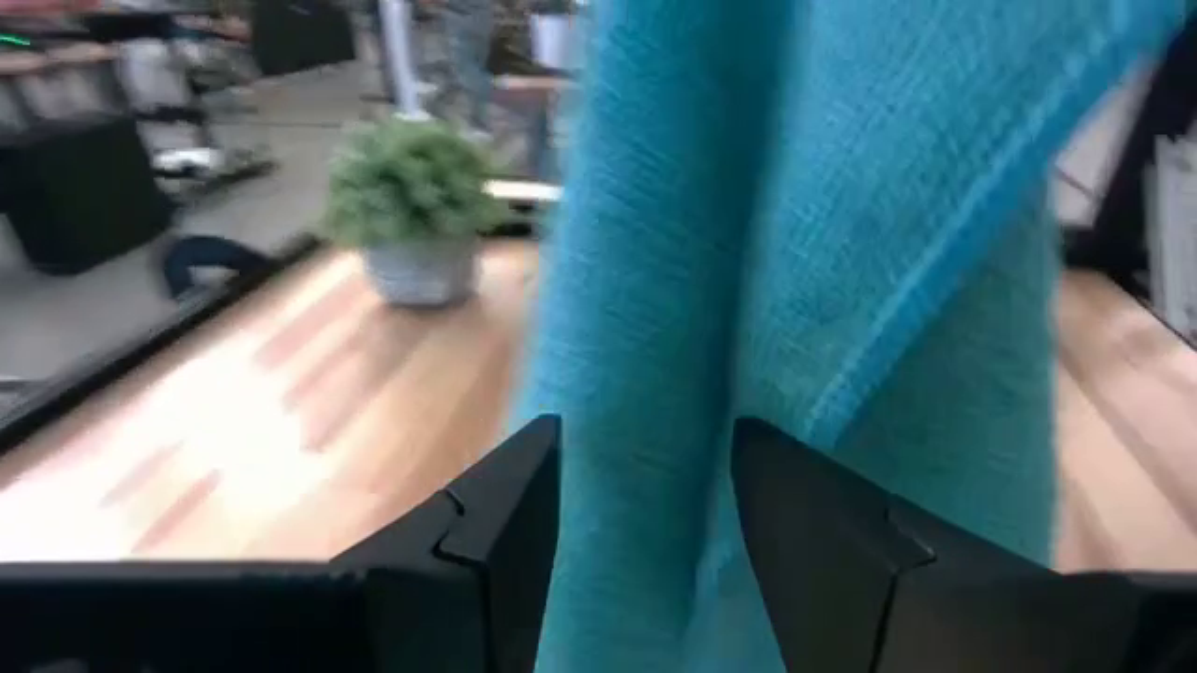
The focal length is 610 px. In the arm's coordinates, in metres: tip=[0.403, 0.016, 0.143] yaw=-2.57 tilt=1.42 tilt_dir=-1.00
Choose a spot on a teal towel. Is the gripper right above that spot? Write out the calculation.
Teal towel: pixel (823, 245)
Going straight down, the gripper lands at: (659, 461)
Offset right in the picture ≈ 0.027 m
Offset up in the picture ≈ 0.005 m
Picture right, in the arm's axes = (cos(yaw), sin(yaw)) = (cos(-2.57), sin(-2.57)) = (-0.841, -0.541)
Picture up, in the arm's axes = (-sin(yaw), cos(yaw)) = (0.541, -0.841)
Move = offset right * picture right + offset up * picture up = 0.027 * (-0.841, -0.541) + 0.005 * (0.541, -0.841) = (-0.020, -0.019) m
New position = tip + move = (0.403, 0.016) + (-0.020, -0.019) = (0.383, -0.003) m
Length of the move = sqrt((-0.020)^2 + (-0.019)^2) = 0.028 m
Lined up (within 0.02 m)? 0.028 >= 0.02, so no
